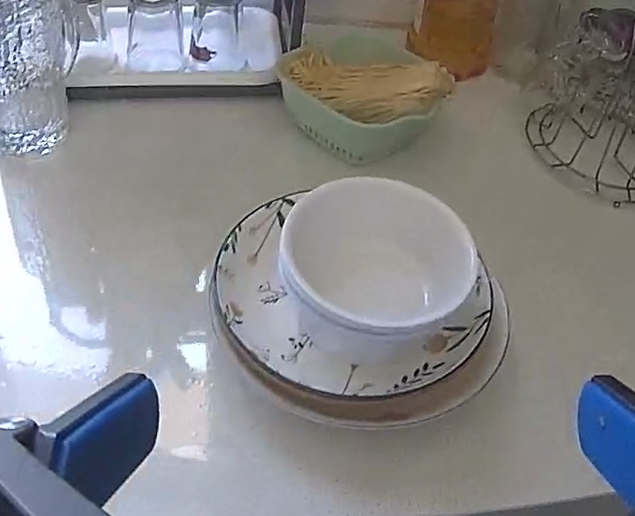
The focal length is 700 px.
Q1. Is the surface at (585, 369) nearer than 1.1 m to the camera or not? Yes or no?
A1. yes

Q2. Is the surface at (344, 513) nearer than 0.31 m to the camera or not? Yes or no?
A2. no

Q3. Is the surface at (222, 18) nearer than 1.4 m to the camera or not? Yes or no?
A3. yes

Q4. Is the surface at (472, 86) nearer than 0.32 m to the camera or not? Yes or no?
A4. no

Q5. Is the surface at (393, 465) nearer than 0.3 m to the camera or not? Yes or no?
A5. no

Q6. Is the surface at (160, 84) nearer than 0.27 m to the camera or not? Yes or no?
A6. no

